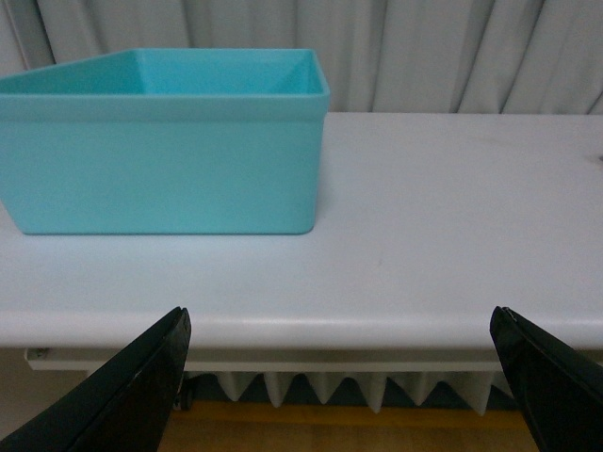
front-most of the turquoise box at pixel <166, 142>, the spot at pixel <551, 19>: the turquoise box at pixel <166, 142>
lens-to-spot at pixel <15, 194> distance: 290 mm
the spot at pixel <545, 357> depth (from camera): 79 mm
3D dist the turquoise box at pixel <166, 142> to the spot at pixel <15, 194>: 133 mm
camera-to-spot at pixel <321, 38> distance: 575 mm
